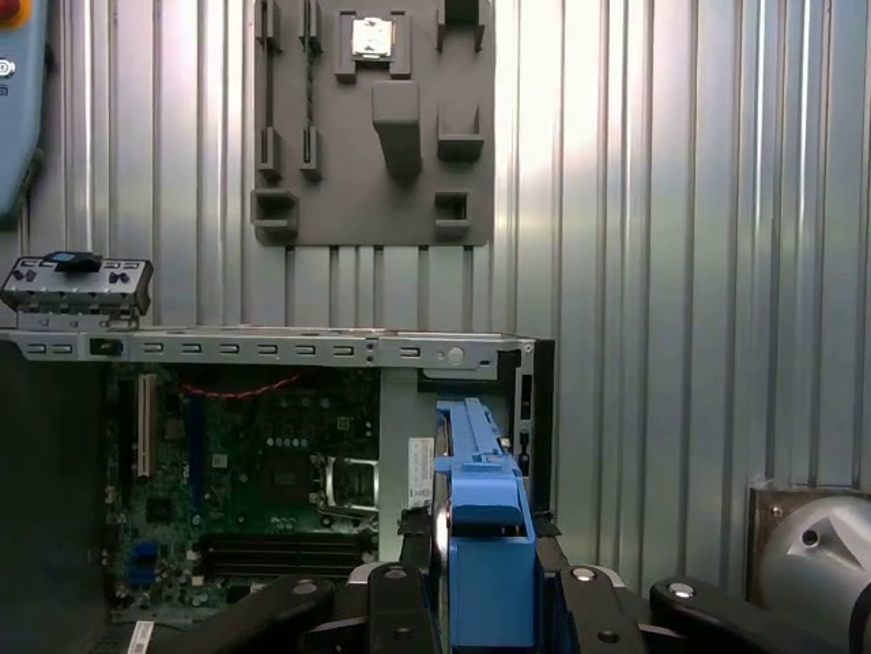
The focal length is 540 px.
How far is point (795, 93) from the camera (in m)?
0.48
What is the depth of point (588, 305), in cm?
47.9
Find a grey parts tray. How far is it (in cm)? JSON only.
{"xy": [373, 89], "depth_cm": 33.3}
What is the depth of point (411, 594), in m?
0.10
